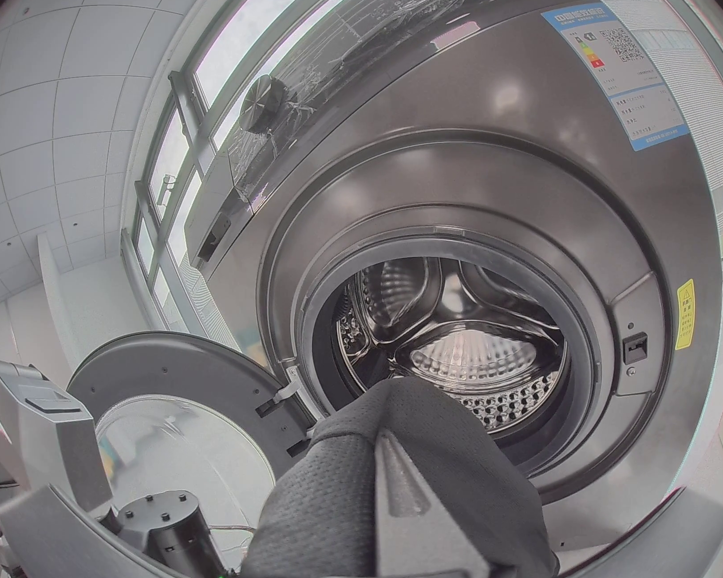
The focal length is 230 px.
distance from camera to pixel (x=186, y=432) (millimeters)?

211 millimeters

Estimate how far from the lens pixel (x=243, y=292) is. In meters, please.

0.299 meters

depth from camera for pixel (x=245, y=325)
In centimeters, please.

32.6 centimeters

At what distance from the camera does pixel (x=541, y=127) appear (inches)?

4.0 inches

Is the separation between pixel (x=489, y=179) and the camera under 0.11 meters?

nope

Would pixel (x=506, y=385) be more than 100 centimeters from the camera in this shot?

nope

